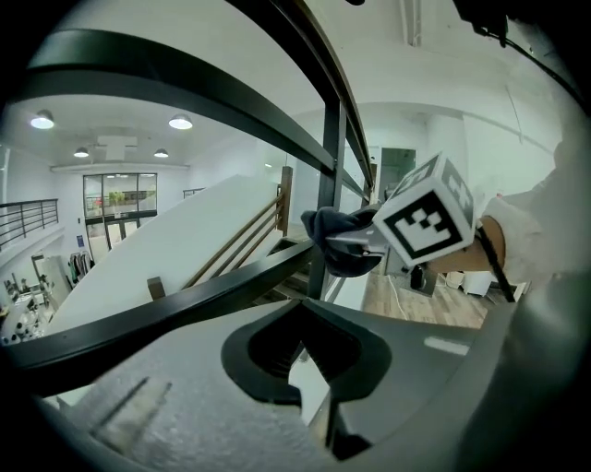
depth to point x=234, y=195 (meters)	1.6
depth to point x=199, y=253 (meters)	1.4
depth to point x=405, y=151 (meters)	2.7
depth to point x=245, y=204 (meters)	1.8
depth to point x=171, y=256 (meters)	1.1
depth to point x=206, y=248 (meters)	1.4
